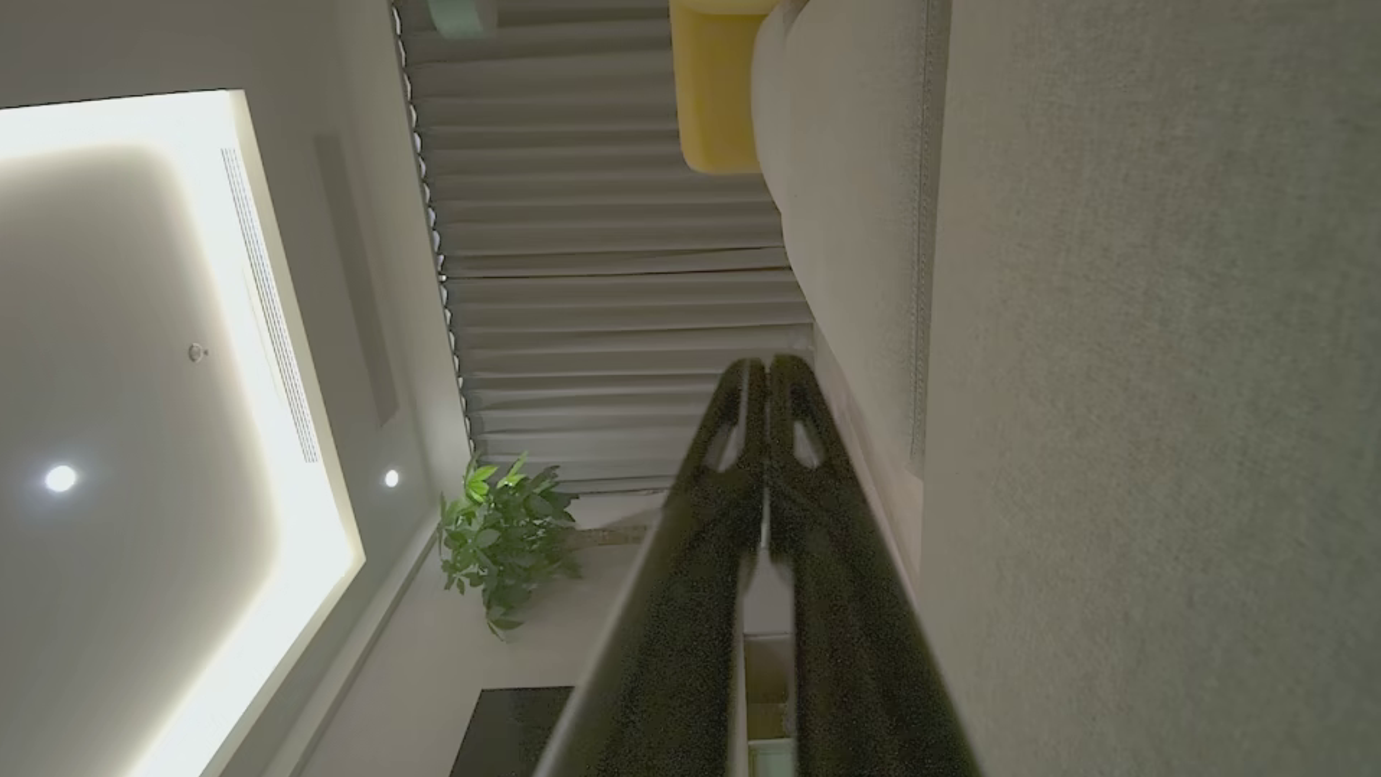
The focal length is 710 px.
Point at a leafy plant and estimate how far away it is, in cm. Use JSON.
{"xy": [508, 532], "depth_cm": 332.3}
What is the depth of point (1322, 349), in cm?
13.3
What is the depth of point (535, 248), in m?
3.82
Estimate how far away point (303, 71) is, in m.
3.11
